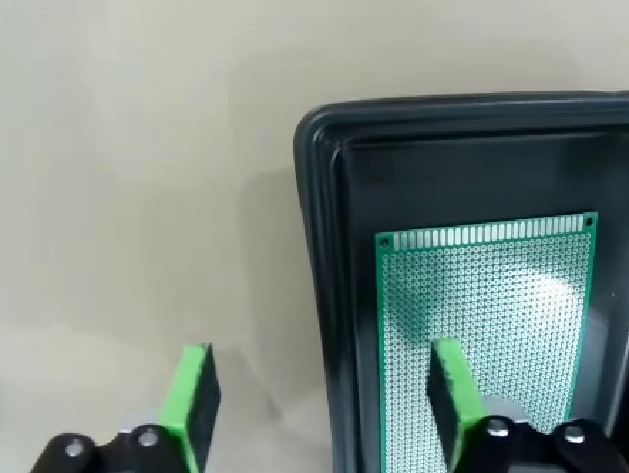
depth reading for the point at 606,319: 17.7 cm
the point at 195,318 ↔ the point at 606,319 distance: 15.4 cm
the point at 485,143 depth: 15.4 cm
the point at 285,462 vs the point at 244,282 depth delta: 2.5 cm
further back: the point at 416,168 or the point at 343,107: the point at 416,168
